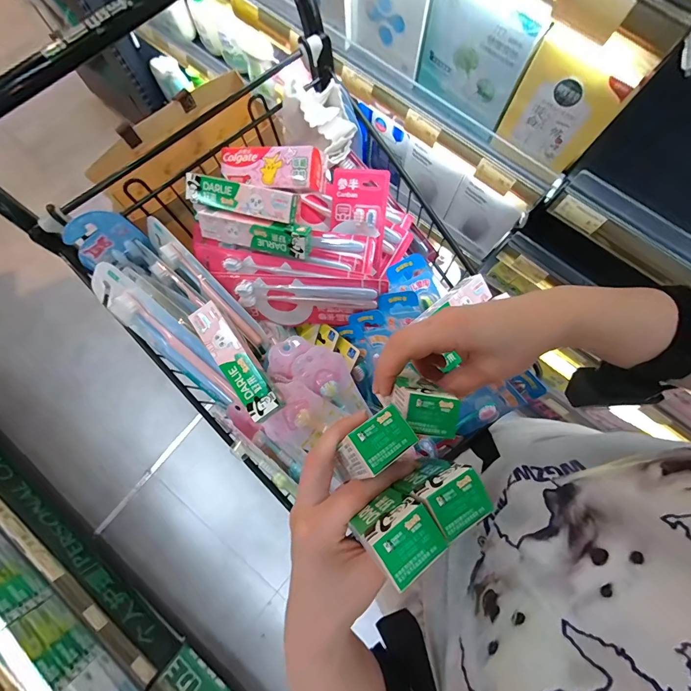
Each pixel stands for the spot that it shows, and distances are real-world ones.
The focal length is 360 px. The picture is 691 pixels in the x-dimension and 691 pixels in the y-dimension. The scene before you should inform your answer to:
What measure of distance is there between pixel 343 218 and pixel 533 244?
0.415 m

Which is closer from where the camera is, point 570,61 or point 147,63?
point 570,61

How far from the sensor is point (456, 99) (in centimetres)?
55.1

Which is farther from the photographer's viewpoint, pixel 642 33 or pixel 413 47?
pixel 413 47

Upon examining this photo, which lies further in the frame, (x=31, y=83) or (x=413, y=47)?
(x=413, y=47)

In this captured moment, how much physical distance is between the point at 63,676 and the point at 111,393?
0.838 m

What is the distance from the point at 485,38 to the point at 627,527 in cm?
55.5

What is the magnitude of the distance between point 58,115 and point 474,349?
2.467m

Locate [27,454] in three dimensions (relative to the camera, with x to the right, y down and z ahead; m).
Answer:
(-1.272, 0.436, 1.431)

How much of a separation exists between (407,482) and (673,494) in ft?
0.535

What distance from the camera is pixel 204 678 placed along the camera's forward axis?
46.39 inches

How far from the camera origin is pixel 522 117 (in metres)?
0.503

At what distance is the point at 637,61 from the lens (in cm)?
36.0

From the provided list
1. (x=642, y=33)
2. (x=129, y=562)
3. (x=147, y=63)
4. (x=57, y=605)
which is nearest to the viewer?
(x=642, y=33)

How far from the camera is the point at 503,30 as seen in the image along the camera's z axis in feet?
1.421

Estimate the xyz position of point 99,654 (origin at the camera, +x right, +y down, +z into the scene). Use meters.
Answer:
(-0.691, 0.867, 1.005)

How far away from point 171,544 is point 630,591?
1551 mm

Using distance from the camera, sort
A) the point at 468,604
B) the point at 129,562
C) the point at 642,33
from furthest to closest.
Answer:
1. the point at 129,562
2. the point at 642,33
3. the point at 468,604

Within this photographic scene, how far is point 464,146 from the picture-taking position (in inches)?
23.50

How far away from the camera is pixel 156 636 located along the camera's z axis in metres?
1.168

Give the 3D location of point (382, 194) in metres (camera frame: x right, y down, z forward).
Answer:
(0.048, -0.200, 0.474)

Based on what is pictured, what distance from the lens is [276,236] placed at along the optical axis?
1.487 feet

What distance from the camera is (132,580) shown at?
1.278 metres
